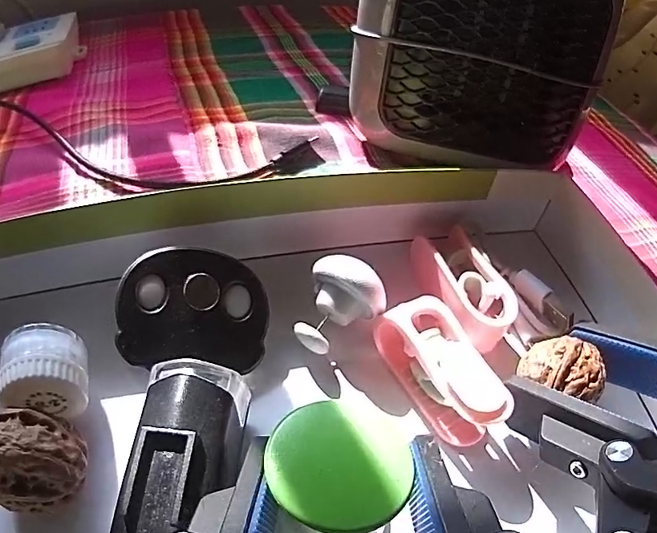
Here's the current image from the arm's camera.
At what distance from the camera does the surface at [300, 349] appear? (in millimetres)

156 mm.

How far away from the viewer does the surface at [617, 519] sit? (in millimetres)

81 mm.

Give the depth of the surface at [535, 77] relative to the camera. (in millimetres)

196 mm.

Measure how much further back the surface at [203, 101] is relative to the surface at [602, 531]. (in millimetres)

187 mm.

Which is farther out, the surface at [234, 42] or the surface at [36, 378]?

The surface at [234, 42].

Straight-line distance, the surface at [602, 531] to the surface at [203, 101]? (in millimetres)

272 mm.

